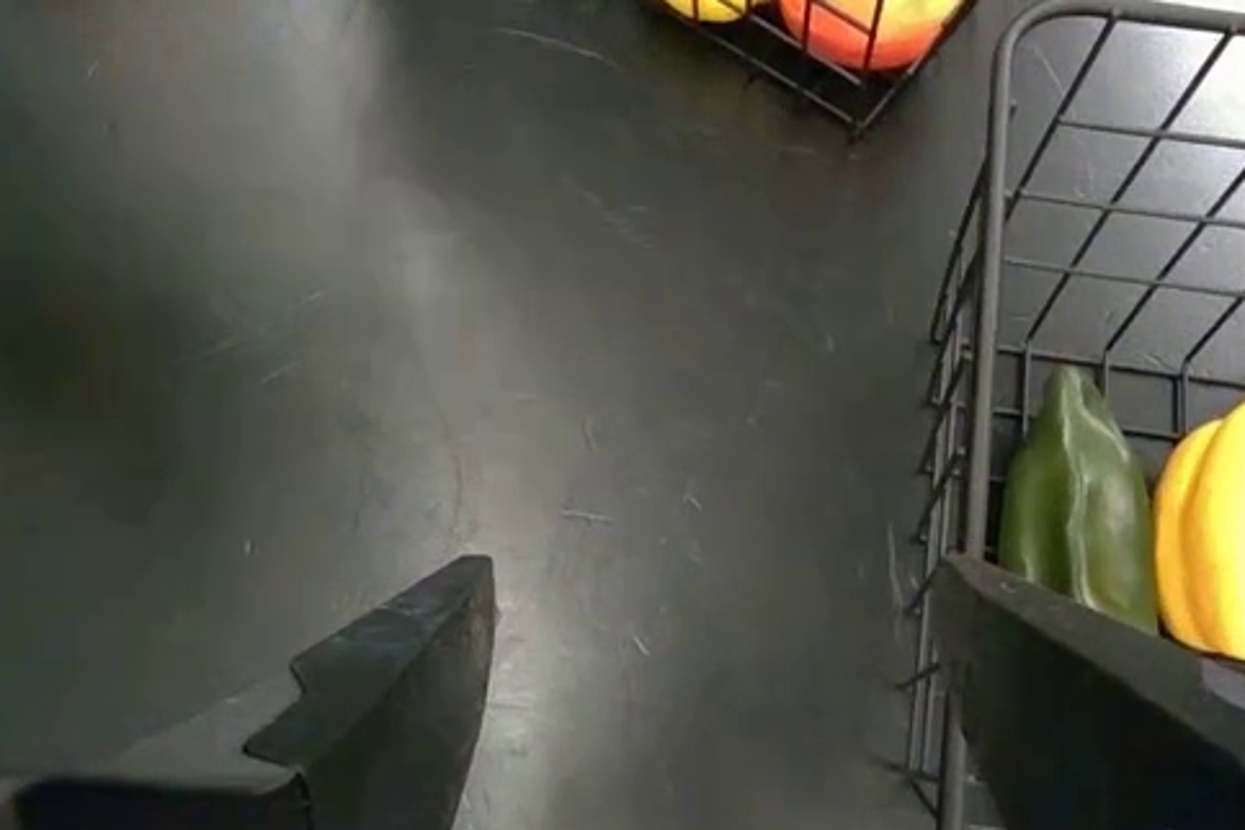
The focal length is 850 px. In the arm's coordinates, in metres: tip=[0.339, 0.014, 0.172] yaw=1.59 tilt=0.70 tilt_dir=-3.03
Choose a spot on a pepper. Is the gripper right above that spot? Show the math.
Pepper: pixel (1076, 537)
Spot straight below the gripper: (724, 696)
Gap right in the image ~ 0.107 m
Gap up in the image ~ 0.044 m
Image right, in the arm's axes = (cos(yaw), sin(yaw)) = (cos(1.59), sin(1.59)) = (-0.019, 1.000)
Image up, in the arm's axes = (-sin(yaw), cos(yaw)) = (-1.000, -0.019)
Move = gap right * image right + gap up * image up = 0.107 * (-0.019, 1.000) + 0.044 * (-1.000, -0.019) = (-0.046, 0.106) m
Goal = tip + move = (0.339, 0.014) + (-0.046, 0.106) = (0.293, 0.120) m
Length of the move = sqrt((-0.046)**2 + 0.106**2) = 0.116 m
Lined up (within 0.02 m)? 0.116 >= 0.02, so no
